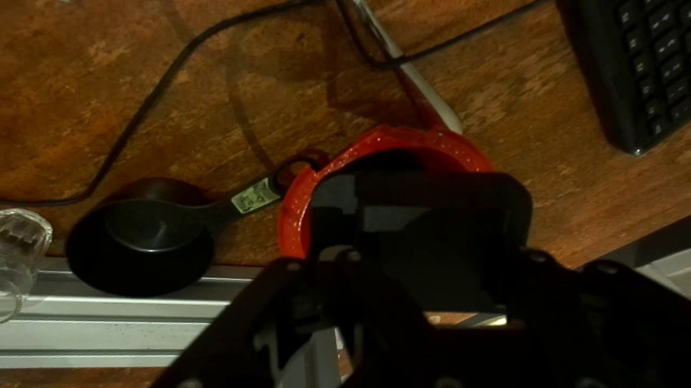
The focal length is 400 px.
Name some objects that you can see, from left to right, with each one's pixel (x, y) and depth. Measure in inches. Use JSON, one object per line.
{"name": "clear glass cup", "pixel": [25, 236], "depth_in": 10.0}
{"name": "black measuring cup", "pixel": [151, 237], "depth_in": 11.4}
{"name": "black keyboard", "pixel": [634, 56], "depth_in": 9.7}

